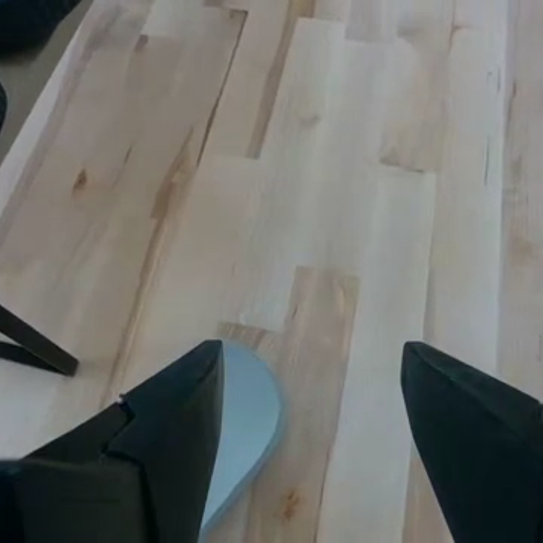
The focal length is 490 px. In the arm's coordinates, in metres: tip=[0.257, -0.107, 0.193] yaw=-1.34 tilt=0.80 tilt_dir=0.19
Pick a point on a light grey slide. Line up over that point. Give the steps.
Light grey slide: pixel (254, 409)
Where the gripper would land: (273, 454)
Gap right in the image ≈ -0.013 m
Gap up in the image ≈ 0.020 m
Image right, in the arm's axes = (cos(yaw), sin(yaw)) = (cos(-1.34), sin(-1.34)) = (0.229, -0.973)
Image up, in the arm's axes = (-sin(yaw), cos(yaw)) = (0.973, 0.229)
Move = gap right * image right + gap up * image up = -0.013 * (0.229, -0.973) + 0.020 * (0.973, 0.229) = (0.016, 0.017) m
Goal = tip + move = (0.257, -0.107) + (0.016, 0.017) = (0.273, -0.090) m
Distance to move = sqrt(0.016^2 + 0.017^2) = 0.023 m
Already lined up (within 0.02 m)? 0.023 >= 0.02, so no
